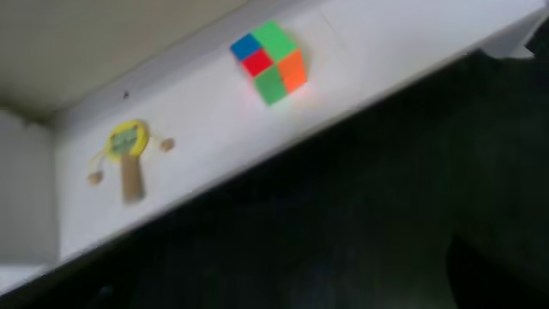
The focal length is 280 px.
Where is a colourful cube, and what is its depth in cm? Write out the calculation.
Position in the image: (268, 52)
Opposite edges: (253, 31), (293, 91)
Size in the image = √((293 - 253)² + (91 - 31)²) = 72 px
True size ≈ 6.8 cm
Distance = focal length × true size / size in the image = 280 × 6.8 / 72 = 26.4 cm
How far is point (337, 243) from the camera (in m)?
0.31
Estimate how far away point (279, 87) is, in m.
0.28
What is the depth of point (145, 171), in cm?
30.2
